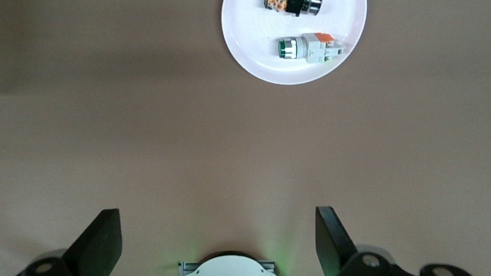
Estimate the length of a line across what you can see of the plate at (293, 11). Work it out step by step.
True size: about 18.3 cm
Edges: (221, 11), (366, 11)
Apparent size = 366 - 221 = 145 px
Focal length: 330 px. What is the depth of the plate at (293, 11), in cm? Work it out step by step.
Depth = focal length * true size / apparent size = 330 * 18.3 / 145 = 41.6 cm
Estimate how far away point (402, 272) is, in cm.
10.5
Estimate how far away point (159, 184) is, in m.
0.543
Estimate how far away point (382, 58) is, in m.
0.464
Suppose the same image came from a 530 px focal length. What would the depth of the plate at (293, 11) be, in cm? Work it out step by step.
Depth = focal length * true size / apparent size = 530 * 18.3 / 145 = 66.9 cm
